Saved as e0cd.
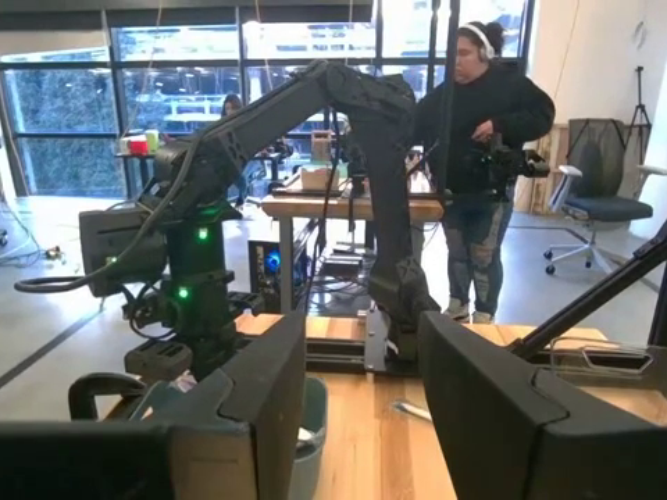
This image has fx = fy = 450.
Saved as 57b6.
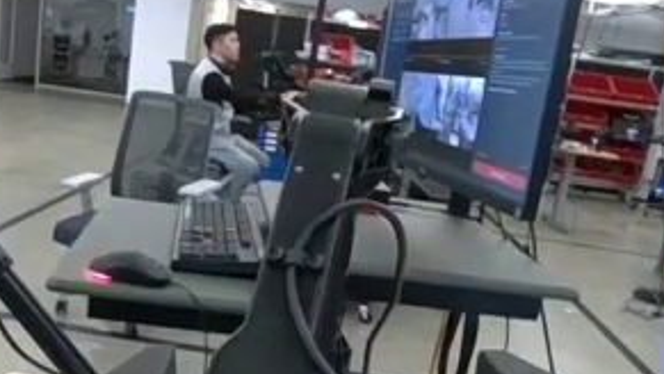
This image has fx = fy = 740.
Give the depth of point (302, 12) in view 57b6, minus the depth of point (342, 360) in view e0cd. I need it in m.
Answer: 4.75 m
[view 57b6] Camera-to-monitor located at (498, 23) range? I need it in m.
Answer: 1.05 m
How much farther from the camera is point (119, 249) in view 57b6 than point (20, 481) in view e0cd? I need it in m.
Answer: 1.15 m
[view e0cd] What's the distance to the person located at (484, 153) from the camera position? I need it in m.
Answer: 1.93 m
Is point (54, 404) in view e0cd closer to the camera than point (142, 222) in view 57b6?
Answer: nope
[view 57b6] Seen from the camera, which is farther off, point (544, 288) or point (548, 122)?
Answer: point (544, 288)
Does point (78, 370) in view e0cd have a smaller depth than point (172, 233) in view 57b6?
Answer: nope
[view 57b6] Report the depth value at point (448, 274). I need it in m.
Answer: 1.14 m
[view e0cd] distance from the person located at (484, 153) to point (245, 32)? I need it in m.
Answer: 3.15 m
